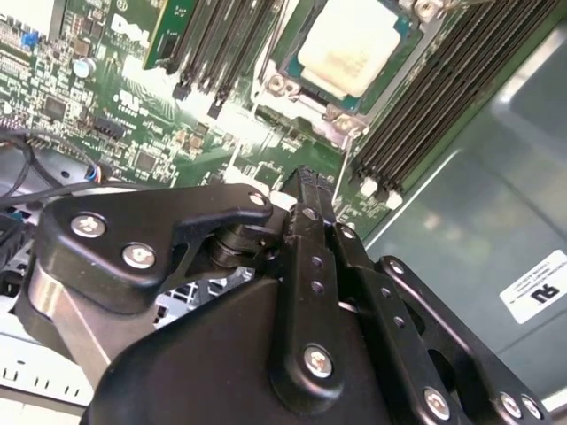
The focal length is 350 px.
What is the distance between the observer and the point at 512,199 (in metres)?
0.167

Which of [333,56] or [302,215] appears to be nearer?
[302,215]

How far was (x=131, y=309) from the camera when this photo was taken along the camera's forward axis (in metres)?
0.068

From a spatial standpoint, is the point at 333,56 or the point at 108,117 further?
the point at 108,117

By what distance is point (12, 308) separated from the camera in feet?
0.664

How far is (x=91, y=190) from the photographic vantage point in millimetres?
251

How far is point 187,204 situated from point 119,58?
143 mm

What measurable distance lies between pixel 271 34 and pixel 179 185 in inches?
4.43

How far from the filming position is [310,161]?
22.8 cm

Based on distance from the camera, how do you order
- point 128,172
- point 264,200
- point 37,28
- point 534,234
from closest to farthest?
point 264,200 → point 534,234 → point 37,28 → point 128,172

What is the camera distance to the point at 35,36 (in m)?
0.184

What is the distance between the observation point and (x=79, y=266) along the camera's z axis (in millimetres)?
64

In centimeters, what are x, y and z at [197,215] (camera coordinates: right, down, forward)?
(-2.2, 0.1, 9.1)

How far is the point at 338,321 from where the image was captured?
75 mm

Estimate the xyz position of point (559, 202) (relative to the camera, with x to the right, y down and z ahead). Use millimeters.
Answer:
(116, -4, 146)

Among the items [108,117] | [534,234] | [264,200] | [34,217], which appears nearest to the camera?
[264,200]

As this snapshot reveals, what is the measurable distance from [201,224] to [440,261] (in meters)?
0.147

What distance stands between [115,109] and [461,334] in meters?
0.208

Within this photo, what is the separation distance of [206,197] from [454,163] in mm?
172

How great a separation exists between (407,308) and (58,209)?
0.315 feet

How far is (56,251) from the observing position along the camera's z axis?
0.063m

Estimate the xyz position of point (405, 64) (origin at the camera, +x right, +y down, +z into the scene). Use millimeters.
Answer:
(68, -81, 192)

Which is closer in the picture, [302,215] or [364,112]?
[302,215]
